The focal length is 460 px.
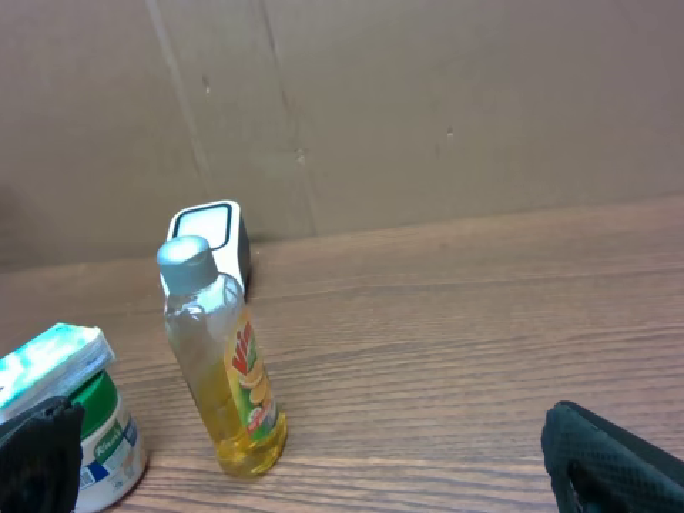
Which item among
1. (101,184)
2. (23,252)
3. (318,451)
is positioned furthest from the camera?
(23,252)

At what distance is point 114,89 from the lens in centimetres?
60.3

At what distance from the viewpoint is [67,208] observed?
70.7cm

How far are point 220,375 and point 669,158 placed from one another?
0.555 m

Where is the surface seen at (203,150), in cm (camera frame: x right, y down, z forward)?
(-19.0, -14.5, 62.4)

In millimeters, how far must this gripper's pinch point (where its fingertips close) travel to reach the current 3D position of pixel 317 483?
230

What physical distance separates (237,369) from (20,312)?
1.647 ft

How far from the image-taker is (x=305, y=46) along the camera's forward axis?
0.543m

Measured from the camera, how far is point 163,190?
0.663m

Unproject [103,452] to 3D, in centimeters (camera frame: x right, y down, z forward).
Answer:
(-15.1, 12.4, 28.5)

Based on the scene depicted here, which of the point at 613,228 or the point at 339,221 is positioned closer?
the point at 613,228

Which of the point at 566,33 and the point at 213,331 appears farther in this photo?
the point at 566,33

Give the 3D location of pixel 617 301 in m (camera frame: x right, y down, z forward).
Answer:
(0.237, 0.039, 0.405)

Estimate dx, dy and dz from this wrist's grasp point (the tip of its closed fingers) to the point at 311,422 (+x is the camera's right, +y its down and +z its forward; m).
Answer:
(-0.019, 0.089, 0.249)

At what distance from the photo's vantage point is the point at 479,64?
52.6cm

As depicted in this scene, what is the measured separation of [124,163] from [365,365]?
481 millimetres

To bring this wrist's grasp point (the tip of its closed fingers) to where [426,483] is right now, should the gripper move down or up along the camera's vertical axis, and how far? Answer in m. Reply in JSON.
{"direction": "down", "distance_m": 0.104}

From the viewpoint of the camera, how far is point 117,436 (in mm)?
294

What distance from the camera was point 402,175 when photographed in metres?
0.600

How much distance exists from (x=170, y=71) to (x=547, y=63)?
0.453 metres

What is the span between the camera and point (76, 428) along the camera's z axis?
3.62 inches

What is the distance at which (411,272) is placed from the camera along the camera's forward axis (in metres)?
0.516

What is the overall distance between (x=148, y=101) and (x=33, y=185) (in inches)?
10.27

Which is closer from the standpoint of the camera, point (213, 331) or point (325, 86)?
point (213, 331)

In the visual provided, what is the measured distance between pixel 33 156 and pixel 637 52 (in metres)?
0.800

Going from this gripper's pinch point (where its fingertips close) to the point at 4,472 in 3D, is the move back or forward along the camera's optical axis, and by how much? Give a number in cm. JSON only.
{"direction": "back", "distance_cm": 2.4}

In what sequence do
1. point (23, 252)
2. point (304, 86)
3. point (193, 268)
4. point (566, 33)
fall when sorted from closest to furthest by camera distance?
1. point (193, 268)
2. point (566, 33)
3. point (304, 86)
4. point (23, 252)
